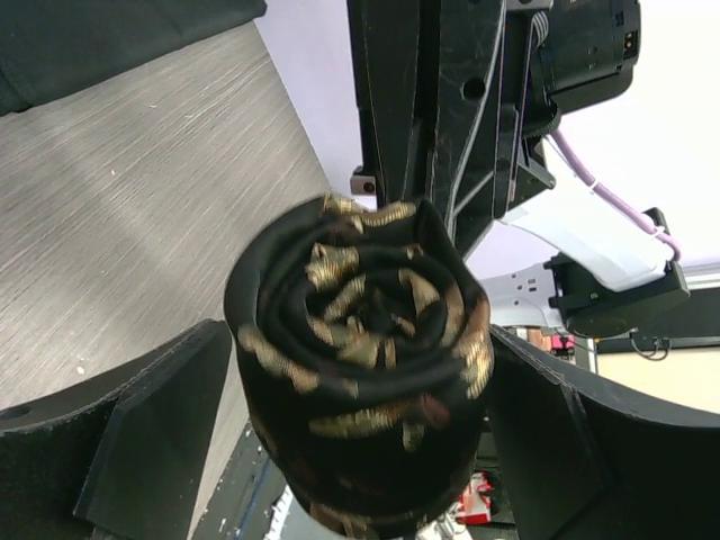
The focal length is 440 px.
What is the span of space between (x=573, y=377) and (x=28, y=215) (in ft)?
1.236

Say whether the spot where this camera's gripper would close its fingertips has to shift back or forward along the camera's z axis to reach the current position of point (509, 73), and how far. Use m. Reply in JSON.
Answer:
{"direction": "forward", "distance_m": 0.034}

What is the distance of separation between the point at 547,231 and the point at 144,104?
1.319 ft

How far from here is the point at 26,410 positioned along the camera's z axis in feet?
0.239

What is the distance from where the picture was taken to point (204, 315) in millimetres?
469

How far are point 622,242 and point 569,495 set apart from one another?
351mm

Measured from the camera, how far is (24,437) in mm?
56

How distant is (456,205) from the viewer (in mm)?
171

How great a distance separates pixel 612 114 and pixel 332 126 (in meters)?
0.425

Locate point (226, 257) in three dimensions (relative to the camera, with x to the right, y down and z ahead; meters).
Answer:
(-0.157, -0.018, 0.514)

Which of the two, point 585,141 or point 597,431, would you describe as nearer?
point 597,431

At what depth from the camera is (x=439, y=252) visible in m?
0.125

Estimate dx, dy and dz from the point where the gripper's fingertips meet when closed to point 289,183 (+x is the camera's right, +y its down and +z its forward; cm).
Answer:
(-10.5, -15.2, 52.0)

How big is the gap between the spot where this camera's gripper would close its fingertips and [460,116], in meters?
0.083

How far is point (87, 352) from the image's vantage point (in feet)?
1.139

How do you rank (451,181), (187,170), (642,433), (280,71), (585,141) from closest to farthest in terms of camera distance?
(642,433) < (451,181) < (187,170) < (585,141) < (280,71)

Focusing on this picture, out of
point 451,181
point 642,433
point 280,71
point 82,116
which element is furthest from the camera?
point 280,71

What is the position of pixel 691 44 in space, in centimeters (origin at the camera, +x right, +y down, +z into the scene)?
(40.9, -28.3, 54.2)

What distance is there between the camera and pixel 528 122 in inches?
10.26

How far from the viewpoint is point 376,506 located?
0.332 feet

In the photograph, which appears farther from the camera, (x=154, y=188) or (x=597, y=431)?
(x=154, y=188)

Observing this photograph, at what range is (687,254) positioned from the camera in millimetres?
737

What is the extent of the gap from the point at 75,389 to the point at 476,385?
79 mm

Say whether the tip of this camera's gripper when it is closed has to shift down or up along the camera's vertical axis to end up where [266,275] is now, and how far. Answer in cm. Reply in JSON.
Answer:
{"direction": "up", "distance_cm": 1.8}

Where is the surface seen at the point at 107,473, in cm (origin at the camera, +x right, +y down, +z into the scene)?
(-4.3, 3.4, 7.4)

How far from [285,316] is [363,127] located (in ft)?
0.316
